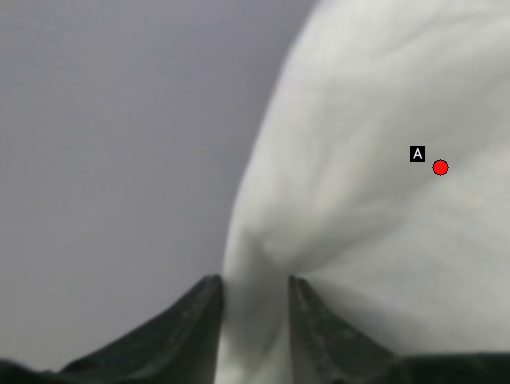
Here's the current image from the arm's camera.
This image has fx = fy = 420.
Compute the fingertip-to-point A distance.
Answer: about 72mm
